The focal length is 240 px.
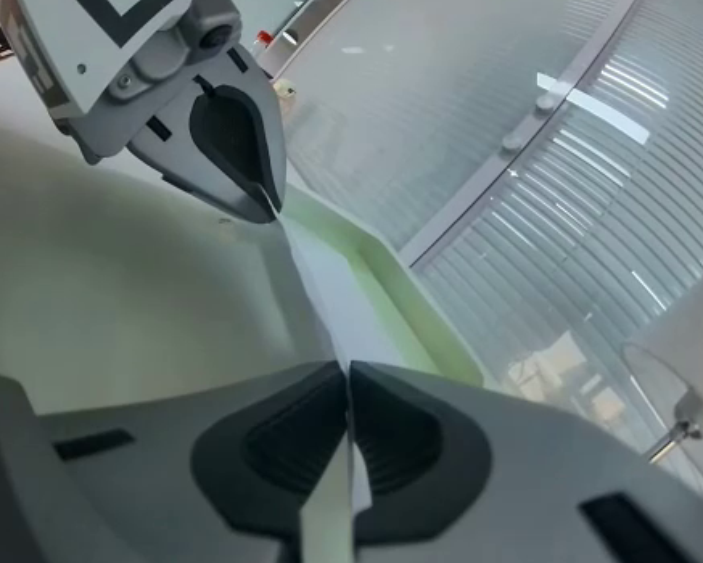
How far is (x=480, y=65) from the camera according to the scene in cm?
34.0

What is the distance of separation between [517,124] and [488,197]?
0.14 meters

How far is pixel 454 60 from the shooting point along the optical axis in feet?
1.23

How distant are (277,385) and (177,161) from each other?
115 millimetres

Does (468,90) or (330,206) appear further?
(468,90)

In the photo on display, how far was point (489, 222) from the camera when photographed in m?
0.34

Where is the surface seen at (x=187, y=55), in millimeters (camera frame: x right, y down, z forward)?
(-74, -97, 66)

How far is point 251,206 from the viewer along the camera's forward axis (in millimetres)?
145

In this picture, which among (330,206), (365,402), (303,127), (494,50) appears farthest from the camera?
(303,127)

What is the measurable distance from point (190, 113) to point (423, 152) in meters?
0.42

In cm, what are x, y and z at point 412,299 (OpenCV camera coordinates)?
(8.2, 2.6, 32.4)

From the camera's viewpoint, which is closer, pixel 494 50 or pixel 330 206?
pixel 330 206

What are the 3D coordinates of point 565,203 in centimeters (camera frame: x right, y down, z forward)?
(30.5, -9.9, 26.7)

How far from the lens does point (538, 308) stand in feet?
0.94

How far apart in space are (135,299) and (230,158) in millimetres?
108

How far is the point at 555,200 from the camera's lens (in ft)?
0.91

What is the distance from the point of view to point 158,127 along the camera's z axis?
0.08m

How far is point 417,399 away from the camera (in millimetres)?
74

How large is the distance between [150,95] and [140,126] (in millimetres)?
14

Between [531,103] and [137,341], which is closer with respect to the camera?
[137,341]

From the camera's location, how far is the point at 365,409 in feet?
0.32

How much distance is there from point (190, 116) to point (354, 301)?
9.25 inches

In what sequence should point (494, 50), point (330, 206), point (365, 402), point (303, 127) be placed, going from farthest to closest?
point (303, 127) > point (494, 50) > point (330, 206) > point (365, 402)
